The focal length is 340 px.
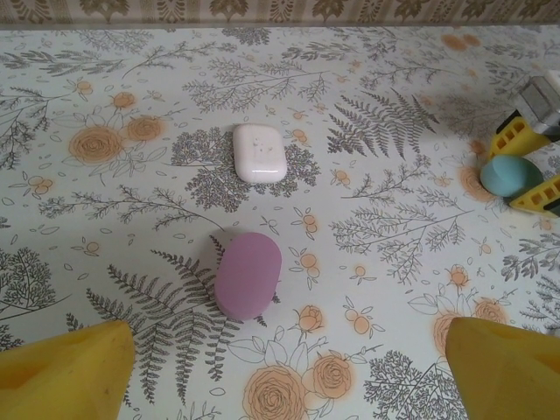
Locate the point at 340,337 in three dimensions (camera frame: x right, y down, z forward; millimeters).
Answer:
(41, 90, 242)

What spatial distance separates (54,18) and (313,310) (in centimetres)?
41.1

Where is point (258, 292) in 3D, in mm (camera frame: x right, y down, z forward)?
(-16, 53, 222)

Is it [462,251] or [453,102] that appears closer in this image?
[462,251]

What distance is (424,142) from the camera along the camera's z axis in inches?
14.61

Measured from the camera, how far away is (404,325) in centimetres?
25.7

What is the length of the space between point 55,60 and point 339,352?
35.9 centimetres

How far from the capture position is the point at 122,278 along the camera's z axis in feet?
0.758

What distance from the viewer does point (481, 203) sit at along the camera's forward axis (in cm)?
34.2

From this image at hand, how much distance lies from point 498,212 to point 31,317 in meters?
0.400

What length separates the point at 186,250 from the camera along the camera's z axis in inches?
9.88

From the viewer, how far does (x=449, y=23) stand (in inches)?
22.10

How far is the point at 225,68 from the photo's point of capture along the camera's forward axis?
36.3 centimetres

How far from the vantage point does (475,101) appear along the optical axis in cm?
43.3

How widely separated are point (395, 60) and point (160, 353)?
1.403ft

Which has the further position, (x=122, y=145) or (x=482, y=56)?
(x=482, y=56)

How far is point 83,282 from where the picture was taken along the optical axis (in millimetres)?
225

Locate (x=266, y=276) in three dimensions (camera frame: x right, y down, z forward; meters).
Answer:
(-0.011, 0.044, 0.228)

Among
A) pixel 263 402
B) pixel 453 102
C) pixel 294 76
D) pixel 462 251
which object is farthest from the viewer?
pixel 453 102

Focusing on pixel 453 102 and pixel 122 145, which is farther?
pixel 453 102

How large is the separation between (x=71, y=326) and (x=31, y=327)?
22mm

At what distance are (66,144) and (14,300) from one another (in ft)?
0.419

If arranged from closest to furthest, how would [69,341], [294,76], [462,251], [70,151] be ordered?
[69,341] < [70,151] < [462,251] < [294,76]
